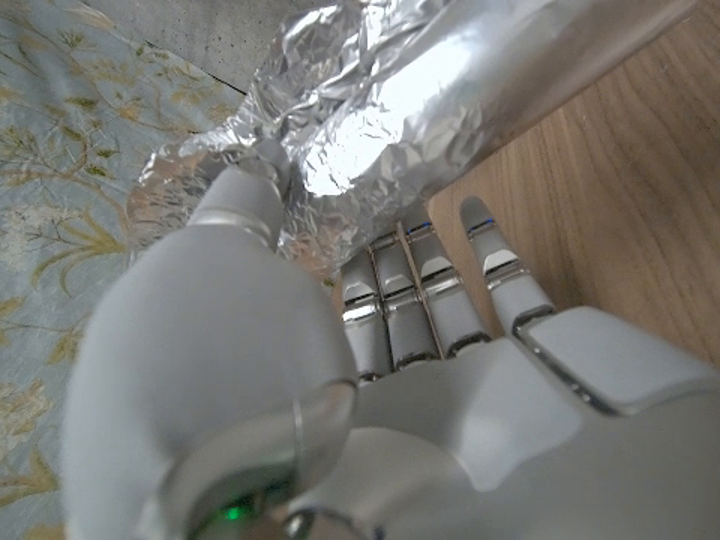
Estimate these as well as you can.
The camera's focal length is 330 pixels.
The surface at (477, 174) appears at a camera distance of 35.5 cm.
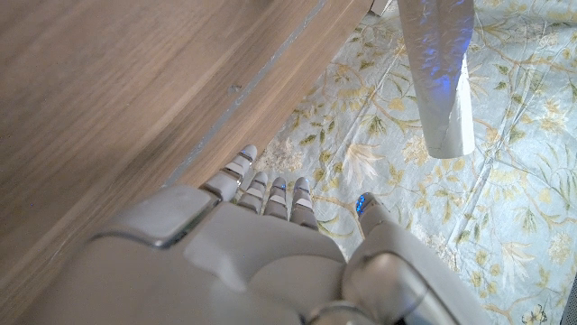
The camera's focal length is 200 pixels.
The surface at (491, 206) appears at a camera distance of 49.5 cm.
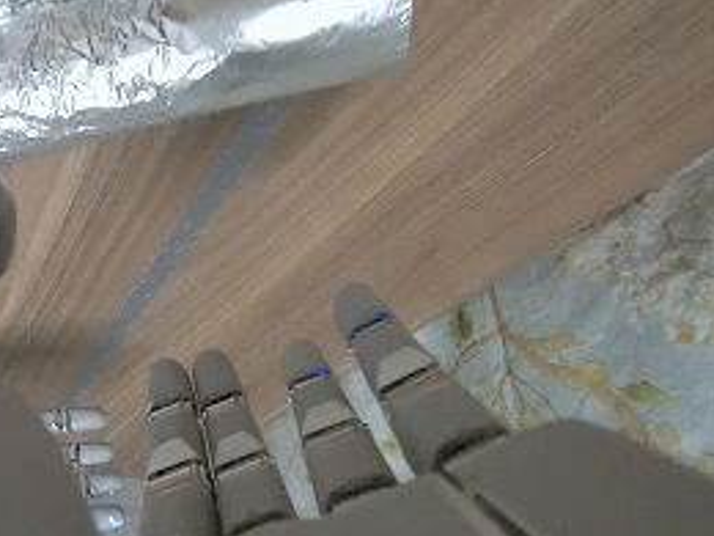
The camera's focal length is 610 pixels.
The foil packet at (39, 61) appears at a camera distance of 20.5 cm.
